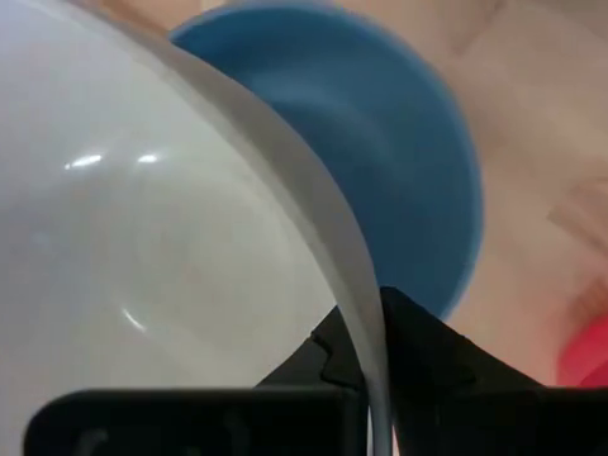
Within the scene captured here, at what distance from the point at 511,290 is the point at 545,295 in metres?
0.020

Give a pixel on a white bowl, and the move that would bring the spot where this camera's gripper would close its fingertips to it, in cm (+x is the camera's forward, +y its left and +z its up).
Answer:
[118,253], offset (3.9, 8.3, 1.1)

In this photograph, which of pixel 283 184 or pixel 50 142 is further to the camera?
pixel 50 142

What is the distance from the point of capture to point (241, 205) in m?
0.130

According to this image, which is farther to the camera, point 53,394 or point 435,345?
point 53,394

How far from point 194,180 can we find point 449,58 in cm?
16.3

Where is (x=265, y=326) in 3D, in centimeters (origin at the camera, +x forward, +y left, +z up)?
(13.9, 1.3, -3.3)

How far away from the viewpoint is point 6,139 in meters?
0.126

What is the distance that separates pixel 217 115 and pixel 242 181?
0.201 ft

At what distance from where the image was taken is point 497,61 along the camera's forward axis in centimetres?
21.2

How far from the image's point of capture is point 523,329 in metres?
0.250

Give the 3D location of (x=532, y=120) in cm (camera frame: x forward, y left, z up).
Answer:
(21.5, -12.5, 5.9)

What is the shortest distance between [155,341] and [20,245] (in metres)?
0.054

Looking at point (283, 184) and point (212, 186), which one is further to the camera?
point (212, 186)

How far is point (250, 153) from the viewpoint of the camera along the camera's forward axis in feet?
0.212

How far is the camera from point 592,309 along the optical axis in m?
0.235

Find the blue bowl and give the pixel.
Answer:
[397,165]

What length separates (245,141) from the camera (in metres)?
0.064

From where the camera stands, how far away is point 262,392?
3.5 cm
